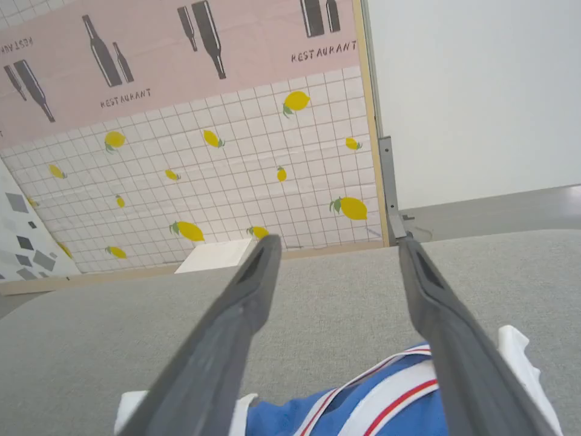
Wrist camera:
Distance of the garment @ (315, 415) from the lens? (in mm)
Depth: 225 millimetres.
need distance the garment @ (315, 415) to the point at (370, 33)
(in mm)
Looks like 954 millimetres.
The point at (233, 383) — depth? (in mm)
About 70 millimetres from the camera.
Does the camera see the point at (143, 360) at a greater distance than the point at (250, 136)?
no
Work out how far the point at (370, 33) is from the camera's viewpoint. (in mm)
Close to 844 millimetres.
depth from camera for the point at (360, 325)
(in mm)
It's roughly 326 millimetres from the lens.
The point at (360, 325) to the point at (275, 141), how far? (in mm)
Somewhere around 667 millimetres.
